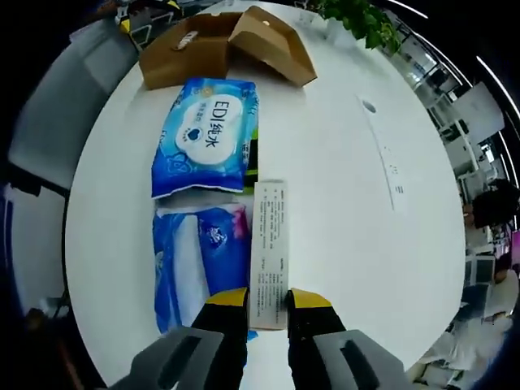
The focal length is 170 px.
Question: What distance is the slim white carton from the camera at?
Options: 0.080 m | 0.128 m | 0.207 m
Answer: 0.128 m

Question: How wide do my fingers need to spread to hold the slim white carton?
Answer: 0.027 m.

